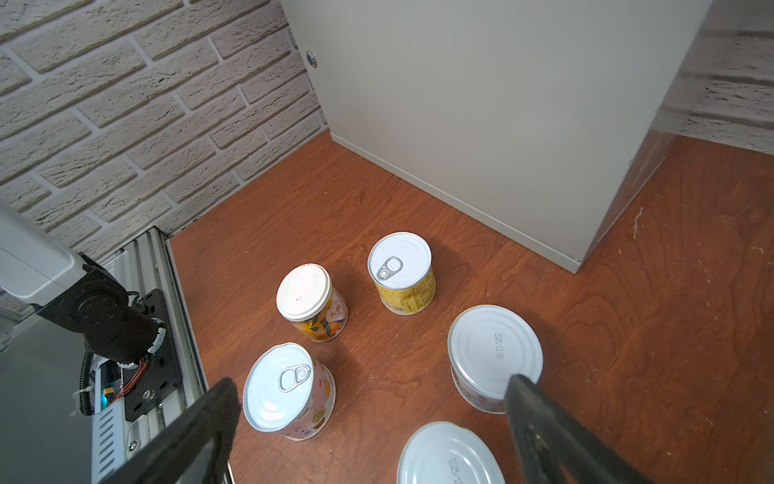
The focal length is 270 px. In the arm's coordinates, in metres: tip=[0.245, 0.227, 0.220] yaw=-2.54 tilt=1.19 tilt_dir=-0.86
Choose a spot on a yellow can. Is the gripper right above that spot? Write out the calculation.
Yellow can: pixel (400, 268)
Spot straight below the gripper: (422, 441)
Gap right in the picture ≈ -0.005 m
Gap up in the picture ≈ 0.152 m
Picture right, in the arm's axes = (cos(yaw), sin(yaw)) = (cos(-2.54), sin(-2.54)) = (-0.824, -0.566)
Picture up, in the arm's axes = (-sin(yaw), cos(yaw)) = (0.566, -0.824)
Move = gap right × picture right + gap up × picture up = -0.005 × (-0.824, -0.566) + 0.152 × (0.566, -0.824) = (0.090, -0.122) m
Goal = tip + move = (0.245, 0.227) + (0.090, -0.122) = (0.335, 0.105) m
Distance to move = √(0.090² + (-0.122)²) = 0.152 m
Lined up (within 0.02 m)? 0.152 ≥ 0.02, so no
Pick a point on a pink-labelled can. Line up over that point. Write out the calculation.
Pink-labelled can: pixel (285, 389)
Spot straight below the gripper: (422, 441)
Gap right in the picture ≈ -0.126 m
Gap up in the picture ≈ 0.043 m
Picture right, in the arm's axes = (cos(yaw), sin(yaw)) = (cos(-2.54), sin(-2.54)) = (-0.824, -0.566)
Picture up, in the arm's axes = (-sin(yaw), cos(yaw)) = (0.566, -0.824)
Move = gap right × picture right + gap up × picture up = -0.126 × (-0.824, -0.566) + 0.043 × (0.566, -0.824) = (0.128, 0.036) m
Goal = tip + move = (0.245, 0.227) + (0.128, 0.036) = (0.373, 0.263) m
Distance to move = √(0.128² + 0.036²) = 0.133 m
Lined up before the move (within 0.02 m)? 0.133 ≥ 0.02, so no
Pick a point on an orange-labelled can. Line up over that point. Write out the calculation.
Orange-labelled can: pixel (308, 297)
Spot straight below the gripper: (422, 441)
Gap right in the picture ≈ -0.108 m
Gap up in the picture ≈ 0.126 m
Picture right, in the arm's axes = (cos(yaw), sin(yaw)) = (cos(-2.54), sin(-2.54)) = (-0.824, -0.566)
Picture up, in the arm's axes = (-sin(yaw), cos(yaw)) = (0.566, -0.824)
Move = gap right × picture right + gap up × picture up = -0.108 × (-0.824, -0.566) + 0.126 × (0.566, -0.824) = (0.160, -0.043) m
Goal = tip + move = (0.245, 0.227) + (0.160, -0.043) = (0.405, 0.184) m
Distance to move = √(0.160² + (-0.043)²) = 0.166 m
Lined up before the move (within 0.02 m)? 0.166 ≥ 0.02, so no
